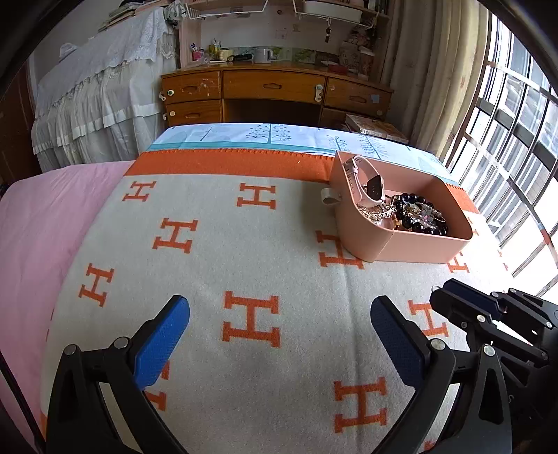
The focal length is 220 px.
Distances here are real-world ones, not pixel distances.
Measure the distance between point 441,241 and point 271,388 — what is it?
20.9 centimetres

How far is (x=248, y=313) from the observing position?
167 mm

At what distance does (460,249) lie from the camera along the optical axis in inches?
7.25

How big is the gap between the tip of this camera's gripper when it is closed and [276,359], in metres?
0.060

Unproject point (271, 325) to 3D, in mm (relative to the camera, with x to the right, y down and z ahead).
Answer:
(-5, 71, 161)

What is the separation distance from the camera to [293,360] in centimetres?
14.4

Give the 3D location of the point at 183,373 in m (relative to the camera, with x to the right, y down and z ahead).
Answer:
(-0.072, 0.105, 0.129)

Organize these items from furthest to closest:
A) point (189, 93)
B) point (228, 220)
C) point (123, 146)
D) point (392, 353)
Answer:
point (123, 146)
point (189, 93)
point (228, 220)
point (392, 353)

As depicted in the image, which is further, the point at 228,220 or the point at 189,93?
the point at 189,93

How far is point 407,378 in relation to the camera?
0.199ft

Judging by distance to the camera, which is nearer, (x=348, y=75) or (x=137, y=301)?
(x=137, y=301)

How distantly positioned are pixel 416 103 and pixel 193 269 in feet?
3.367

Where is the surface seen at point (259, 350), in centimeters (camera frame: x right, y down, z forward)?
(-1.4, 8.7, 14.8)

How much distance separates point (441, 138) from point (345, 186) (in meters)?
0.640

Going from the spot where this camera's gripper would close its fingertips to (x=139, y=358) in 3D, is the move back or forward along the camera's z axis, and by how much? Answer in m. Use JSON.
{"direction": "back", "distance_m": 0.074}

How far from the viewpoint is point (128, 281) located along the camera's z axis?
0.564 ft

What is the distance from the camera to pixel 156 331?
7.4cm

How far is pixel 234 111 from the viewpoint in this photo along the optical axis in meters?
1.033

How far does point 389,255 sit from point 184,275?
7.92 inches

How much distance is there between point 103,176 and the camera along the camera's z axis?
48.4cm

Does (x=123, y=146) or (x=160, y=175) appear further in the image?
(x=123, y=146)

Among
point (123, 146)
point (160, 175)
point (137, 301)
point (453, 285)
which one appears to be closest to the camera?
point (453, 285)

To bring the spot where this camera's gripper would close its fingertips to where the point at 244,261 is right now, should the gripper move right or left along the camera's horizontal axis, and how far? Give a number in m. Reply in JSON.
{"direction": "left", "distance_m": 0.031}

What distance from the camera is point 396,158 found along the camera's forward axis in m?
0.366

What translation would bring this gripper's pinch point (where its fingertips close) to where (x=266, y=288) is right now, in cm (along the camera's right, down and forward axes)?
(-0.9, 1.1, 5.1)

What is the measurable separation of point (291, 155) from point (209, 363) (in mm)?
299

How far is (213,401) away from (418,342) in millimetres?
141
